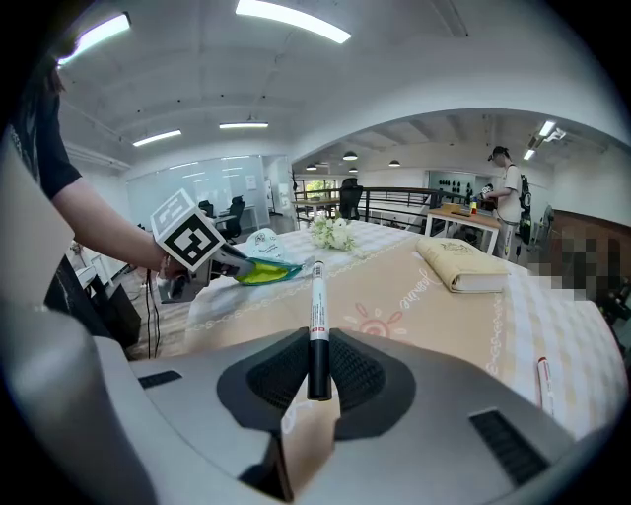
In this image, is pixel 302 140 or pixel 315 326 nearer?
pixel 315 326

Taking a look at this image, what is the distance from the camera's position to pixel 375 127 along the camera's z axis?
7.601 feet

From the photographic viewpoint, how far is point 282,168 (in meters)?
4.665

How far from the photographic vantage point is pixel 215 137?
325.6cm

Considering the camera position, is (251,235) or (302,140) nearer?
(251,235)

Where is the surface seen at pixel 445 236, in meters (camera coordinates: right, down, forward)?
(2.319, -0.367, 2.249)

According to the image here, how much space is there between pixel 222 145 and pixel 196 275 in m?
5.476

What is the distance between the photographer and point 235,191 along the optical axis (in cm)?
415.1

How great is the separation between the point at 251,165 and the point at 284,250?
522.9 centimetres

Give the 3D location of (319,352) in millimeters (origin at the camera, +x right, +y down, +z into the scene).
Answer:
(1, 71, 98)

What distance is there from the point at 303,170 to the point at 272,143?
4.572ft

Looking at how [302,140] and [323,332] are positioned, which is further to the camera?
[302,140]

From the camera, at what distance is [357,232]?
0.641 m

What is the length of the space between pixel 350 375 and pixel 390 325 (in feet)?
0.481

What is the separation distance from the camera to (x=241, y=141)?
3.665 metres

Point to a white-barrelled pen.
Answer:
[317, 301]

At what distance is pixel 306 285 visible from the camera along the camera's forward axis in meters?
0.299

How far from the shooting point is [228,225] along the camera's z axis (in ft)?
8.593
